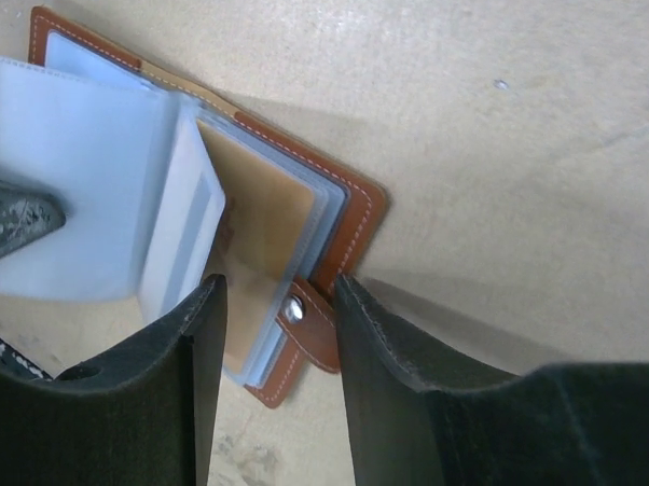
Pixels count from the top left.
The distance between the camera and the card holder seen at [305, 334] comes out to 16 centimetres.
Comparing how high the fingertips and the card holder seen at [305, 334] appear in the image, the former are higher.
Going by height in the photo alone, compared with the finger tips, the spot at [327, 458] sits lower.
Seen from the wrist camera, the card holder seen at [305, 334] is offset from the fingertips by 1 centimetre to the right.
